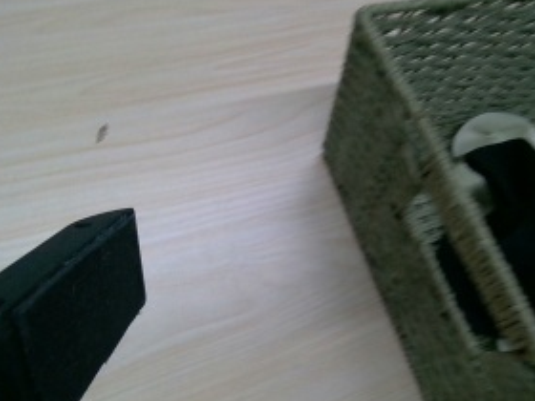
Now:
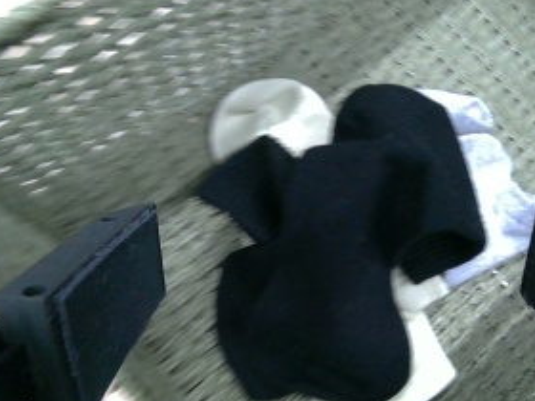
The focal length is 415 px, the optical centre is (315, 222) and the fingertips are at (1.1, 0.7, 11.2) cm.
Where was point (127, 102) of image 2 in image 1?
[428, 89]
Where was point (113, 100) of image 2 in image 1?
[425, 82]
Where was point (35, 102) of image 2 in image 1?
[406, 56]
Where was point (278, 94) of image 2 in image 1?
[512, 126]
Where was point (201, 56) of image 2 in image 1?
[478, 78]
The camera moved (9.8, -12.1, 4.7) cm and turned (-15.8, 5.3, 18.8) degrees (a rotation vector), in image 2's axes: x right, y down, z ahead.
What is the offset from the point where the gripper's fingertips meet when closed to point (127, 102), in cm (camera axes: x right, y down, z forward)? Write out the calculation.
Match in image 1: (428, 89)
Lens distortion: small
With the camera's turn undone = (428, 89) rotated by (15.8, -5.3, -18.8) degrees = (327, -77)
Parallax in x = 327 - 127 = 200 px
Pixels from centre = 327 - 315 = 12 px
Depth = (focal length * move right - pixels from centre * move ahead) / parallax = (415 * 9.8 - 12 * 4.7) / 200 = (4067 - 56.4) / 200 = 4010.6 / 200 = 20.1 cm
Right of the camera = (x - centre x) * depth / focal length = (127 - 315) * 20.1 / 415 = -9.1 cm
Down from the camera = (y - centre y) * depth / focal length = (102 - 222) * 20.1 / 415 = -5.8 cm
Offset = (right, down, depth) - fingertips = (-9.1, -5.8, 20.1) - (1.1, 0.7, 11.2) = (-10.2, -6.5, 8.9) cm
Between the fingers? no
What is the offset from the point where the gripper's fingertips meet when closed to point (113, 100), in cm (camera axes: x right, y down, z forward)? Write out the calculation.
Match in image 1: (425, 82)
Lens distortion: small
With the camera's turn undone = (425, 82) rotated by (15.8, -5.3, -18.8) degrees = (321, -85)
Parallax in x = 321 - 113 = 208 px
Pixels from centre = 321 - 315 = 6 px
Depth = (focal length * move right - pixels from centre * move ahead) / parallax = (415 * 9.8 - 6 * 4.7) / 208 = (4067 - 28.2) / 208 = 4038.8 / 208 = 19.4 cm
Right of the camera = (x - centre x) * depth / focal length = (113 - 315) * 19.4 / 415 = -9.4 cm
Down from the camera = (y - centre y) * depth / focal length = (100 - 222) * 19.4 / 415 = -5.7 cm
Offset = (right, down, depth) - fingertips = (-9.4, -5.7, 19.4) - (1.1, 0.7, 11.2) = (-10.5, -6.4, 8.2) cm
Between the fingers? no
